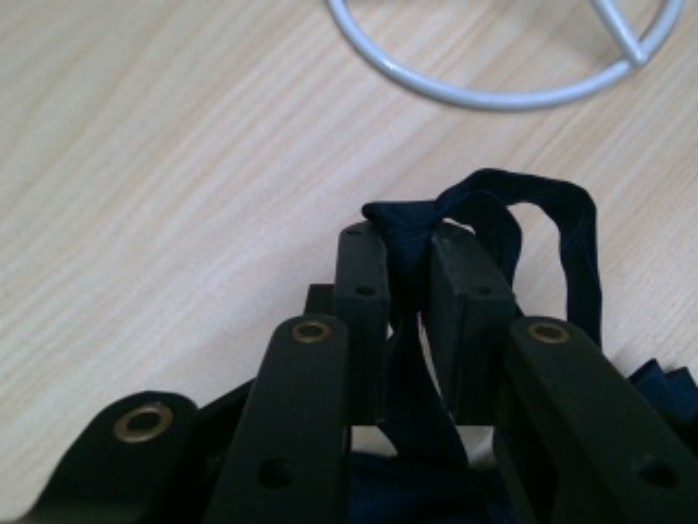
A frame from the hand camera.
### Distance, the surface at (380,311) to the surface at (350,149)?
~3.7 inches

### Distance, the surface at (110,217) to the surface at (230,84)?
~2.5 inches

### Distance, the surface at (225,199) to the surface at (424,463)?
~4.1 inches

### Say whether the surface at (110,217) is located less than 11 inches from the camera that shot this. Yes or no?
yes

